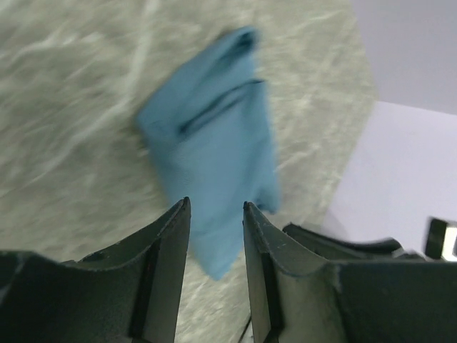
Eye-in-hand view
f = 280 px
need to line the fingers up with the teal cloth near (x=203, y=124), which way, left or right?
Going by the photo, left.

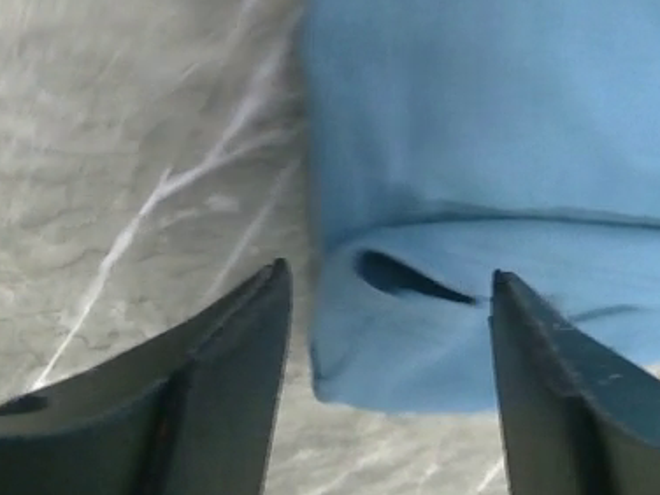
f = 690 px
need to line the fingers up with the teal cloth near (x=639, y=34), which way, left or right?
Going by the photo, right.

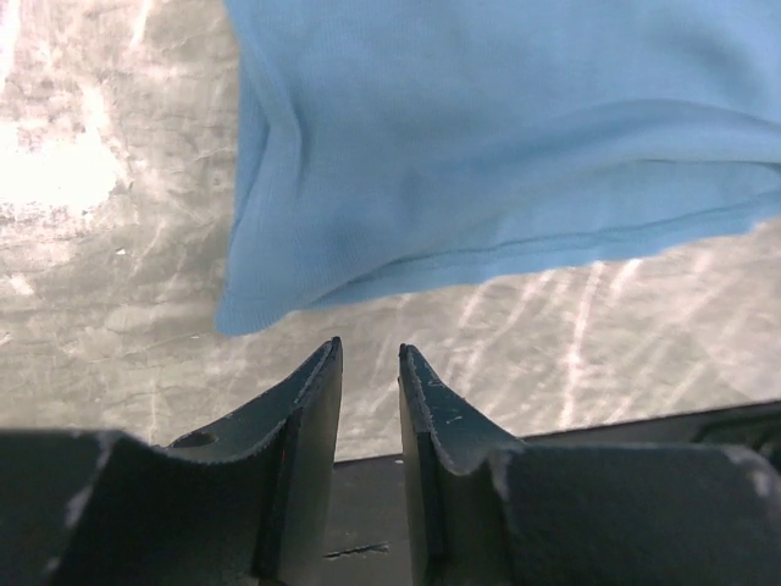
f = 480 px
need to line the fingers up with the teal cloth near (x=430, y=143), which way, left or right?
Going by the photo, right.

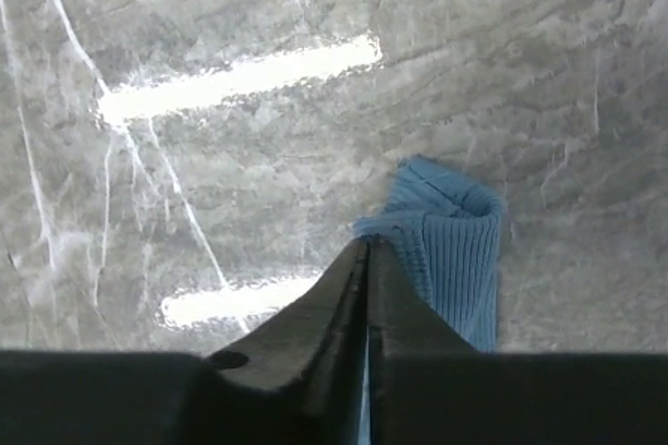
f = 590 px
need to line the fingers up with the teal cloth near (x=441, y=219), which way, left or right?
Going by the photo, right.

